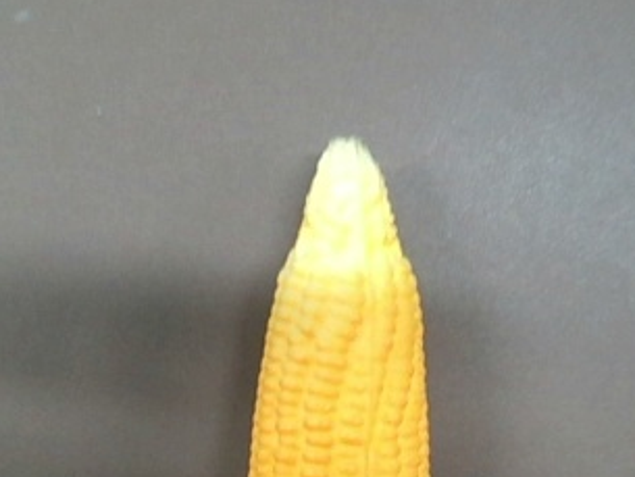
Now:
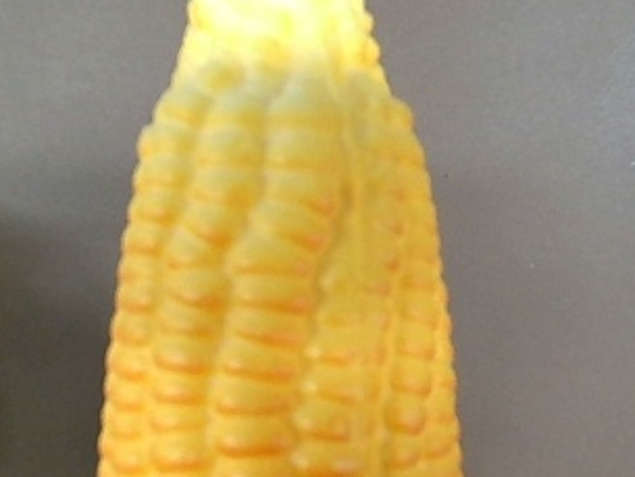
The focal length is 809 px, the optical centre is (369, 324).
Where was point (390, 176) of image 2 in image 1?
moved
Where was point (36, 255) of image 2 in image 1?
out of view
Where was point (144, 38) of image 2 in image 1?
out of view
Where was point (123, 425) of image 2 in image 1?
moved
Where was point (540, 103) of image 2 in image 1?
out of view
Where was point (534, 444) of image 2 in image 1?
out of view
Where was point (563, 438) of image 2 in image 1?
out of view
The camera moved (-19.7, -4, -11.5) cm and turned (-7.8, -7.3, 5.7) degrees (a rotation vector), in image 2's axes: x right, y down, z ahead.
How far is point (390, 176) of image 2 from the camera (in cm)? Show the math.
In image 1: it moved, so can't triangulate
Depth ≈ 9.8 cm
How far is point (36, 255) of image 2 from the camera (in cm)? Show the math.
In image 1: out of view, so can't triangulate
Depth ≈ 38.5 cm
